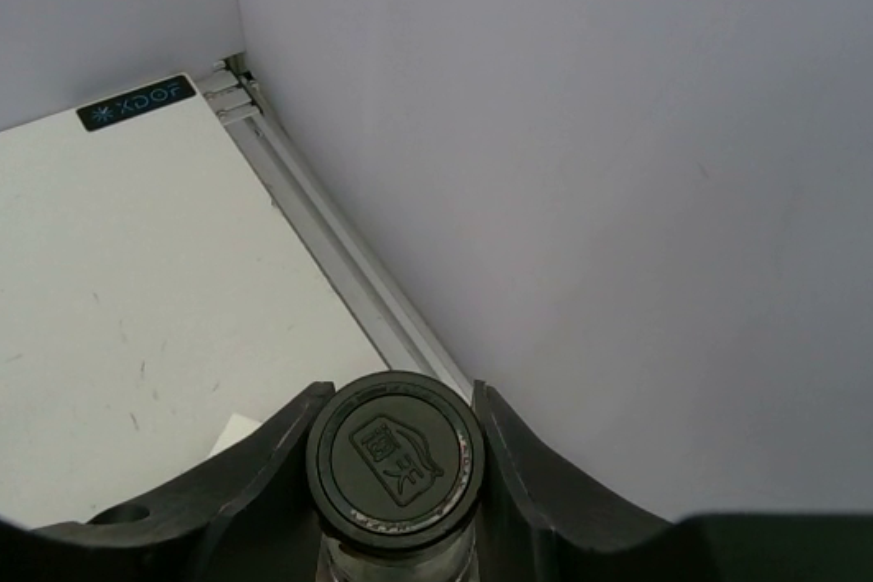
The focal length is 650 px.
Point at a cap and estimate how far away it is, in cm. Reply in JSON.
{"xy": [393, 441], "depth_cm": 11.8}
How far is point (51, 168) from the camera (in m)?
0.59
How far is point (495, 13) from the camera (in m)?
0.34
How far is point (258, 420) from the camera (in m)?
0.50
